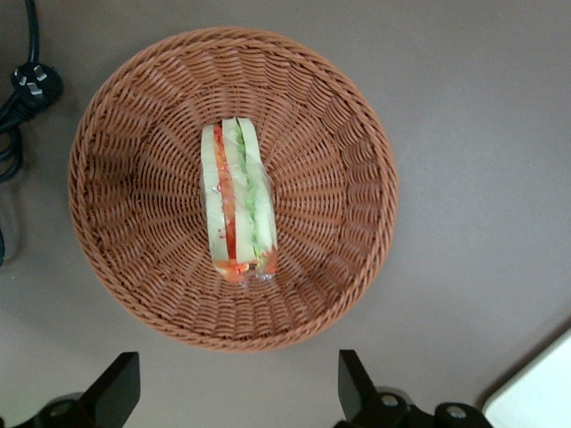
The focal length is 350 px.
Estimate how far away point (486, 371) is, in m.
0.408
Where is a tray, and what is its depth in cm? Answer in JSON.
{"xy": [539, 392], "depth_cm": 41.0}
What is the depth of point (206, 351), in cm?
40.3
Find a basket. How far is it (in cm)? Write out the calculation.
Pixel: (357, 117)
Edges: (69, 189), (397, 189)
Span in the image = 397 − 69 = 328 px
True span ≈ 29.1 cm
Distance from the camera = focal length × true span / span in the image = 350 × 29.1 / 328 = 31.1 cm
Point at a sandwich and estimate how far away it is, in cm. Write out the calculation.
Pixel: (237, 201)
Edges: (205, 203), (270, 196)
Span in the image = √((270 − 205)² + (203 − 196)²) = 65 px
True span ≈ 5.1 cm
Distance from the camera = focal length × true span / span in the image = 350 × 5.1 / 65 = 27.5 cm
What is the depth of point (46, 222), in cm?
36.9
